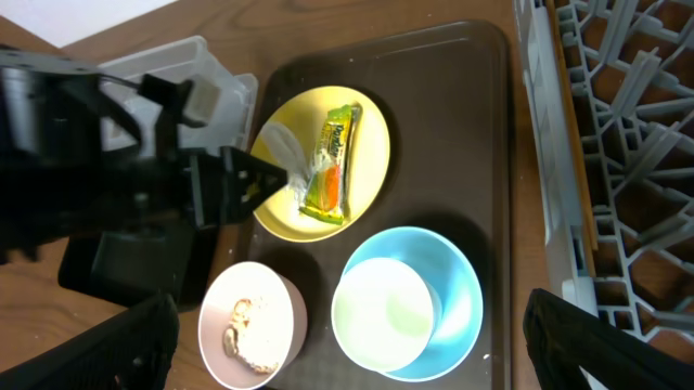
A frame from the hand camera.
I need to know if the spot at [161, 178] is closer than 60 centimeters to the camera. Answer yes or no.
yes
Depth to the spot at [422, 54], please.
approximately 39.3 centimeters
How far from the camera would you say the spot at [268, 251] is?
approximately 41.2 centimeters
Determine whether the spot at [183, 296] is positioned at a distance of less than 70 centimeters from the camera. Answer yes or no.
yes
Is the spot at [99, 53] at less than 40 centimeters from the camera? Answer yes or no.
no
